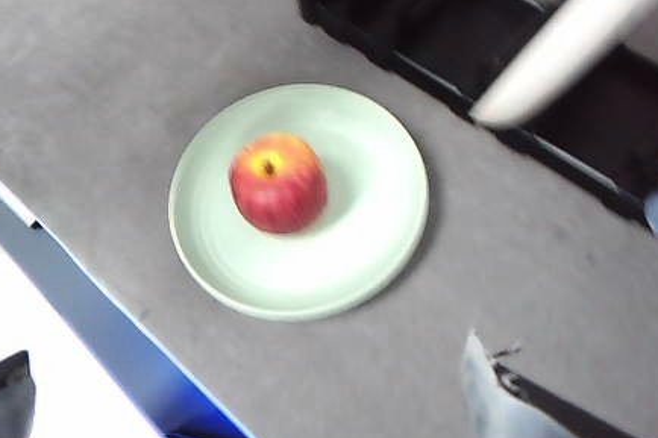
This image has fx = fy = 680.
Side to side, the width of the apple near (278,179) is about 0.07 m.
